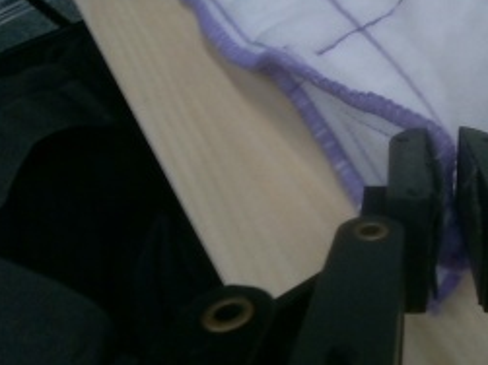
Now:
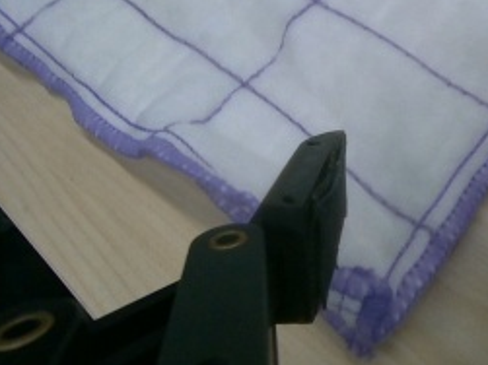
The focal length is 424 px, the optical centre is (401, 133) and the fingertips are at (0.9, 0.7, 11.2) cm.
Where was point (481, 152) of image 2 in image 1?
out of view
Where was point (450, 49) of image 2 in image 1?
out of view
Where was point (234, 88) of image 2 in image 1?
[350, 30]
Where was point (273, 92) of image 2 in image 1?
[386, 41]
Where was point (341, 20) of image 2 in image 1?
out of view
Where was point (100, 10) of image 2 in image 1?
out of view
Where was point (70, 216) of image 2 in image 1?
[181, 115]
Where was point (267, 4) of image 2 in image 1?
out of view
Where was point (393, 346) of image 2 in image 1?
[455, 308]
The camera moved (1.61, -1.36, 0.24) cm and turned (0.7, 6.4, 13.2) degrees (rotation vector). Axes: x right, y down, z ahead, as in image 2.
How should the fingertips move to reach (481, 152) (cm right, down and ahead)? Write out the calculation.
In image 1: out of view, so can't triangulate
Depth by eye ≈ 14.3 cm
Right of the camera = (x − centre x) × depth ÷ focal length = (481 − 401) × 14.3 ÷ 424 = 2.7 cm
Down from the camera = (y − centre y) × depth ÷ focal length = (152 − 133) × 14.3 ÷ 424 = 0.6 cm
Offset = (right, down, depth) − fingertips = (2.7, 0.6, 14.3) − (0.9, 0.7, 11.2) = (1.8, -0.1, 3.1) cm
Would the fingertips close on that exact spot? no
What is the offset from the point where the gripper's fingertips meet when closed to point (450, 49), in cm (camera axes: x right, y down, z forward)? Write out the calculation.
In image 1: out of view, so can't triangulate
Depth by eye ≈ 16.3 cm
Right of the camera = (x − centre x) × depth ÷ focal length = (450 − 401) × 16.3 ÷ 424 = 1.9 cm
Down from the camera = (y − centre y) × depth ÷ focal length = (49 − 133) × 16.3 ÷ 424 = -3.2 cm
Offset = (right, down, depth) − fingertips = (1.9, -3.2, 16.3) − (0.9, 0.7, 11.2) = (1.0, -3.9, 5.1) cm
Would the fingertips close on that exact spot? no
